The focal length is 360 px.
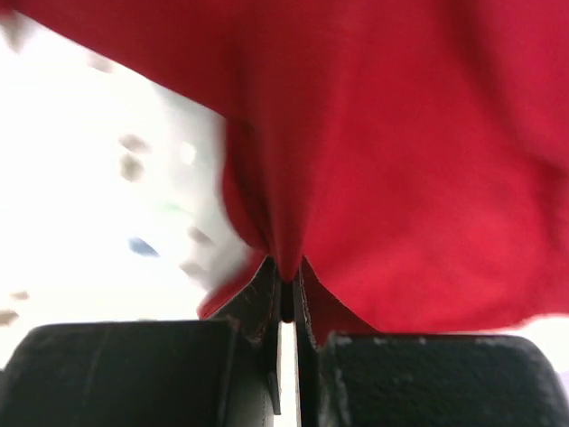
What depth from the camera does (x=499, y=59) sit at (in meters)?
0.15

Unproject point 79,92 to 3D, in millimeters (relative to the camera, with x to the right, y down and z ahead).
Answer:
(-75, -44, 130)

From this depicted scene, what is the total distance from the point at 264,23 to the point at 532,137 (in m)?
0.15

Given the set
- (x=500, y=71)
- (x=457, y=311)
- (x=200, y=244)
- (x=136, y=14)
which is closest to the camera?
(x=136, y=14)

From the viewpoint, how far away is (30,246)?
166 mm

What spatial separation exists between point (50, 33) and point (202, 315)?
0.16 m

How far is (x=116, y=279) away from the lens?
19.0 centimetres

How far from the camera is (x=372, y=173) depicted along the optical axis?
0.605ft

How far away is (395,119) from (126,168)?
123mm

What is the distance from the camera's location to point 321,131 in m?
0.15

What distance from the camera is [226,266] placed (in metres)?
0.20

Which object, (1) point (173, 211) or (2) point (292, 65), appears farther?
(1) point (173, 211)

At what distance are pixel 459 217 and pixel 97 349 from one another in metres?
0.22

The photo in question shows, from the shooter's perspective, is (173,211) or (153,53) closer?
(153,53)

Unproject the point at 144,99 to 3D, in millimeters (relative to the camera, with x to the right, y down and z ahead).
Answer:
(-54, -43, 136)

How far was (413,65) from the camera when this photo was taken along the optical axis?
15.2 centimetres

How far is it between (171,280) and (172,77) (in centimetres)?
11.3

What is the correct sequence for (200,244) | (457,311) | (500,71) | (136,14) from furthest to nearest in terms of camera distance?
(457,311) > (200,244) > (500,71) > (136,14)

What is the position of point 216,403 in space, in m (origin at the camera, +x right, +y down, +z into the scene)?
(-0.006, 0.018, 0.032)

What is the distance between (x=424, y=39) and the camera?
14.5 centimetres

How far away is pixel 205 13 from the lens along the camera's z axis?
0.400ft

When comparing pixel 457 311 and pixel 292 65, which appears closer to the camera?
pixel 292 65

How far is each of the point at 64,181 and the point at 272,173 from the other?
0.289ft
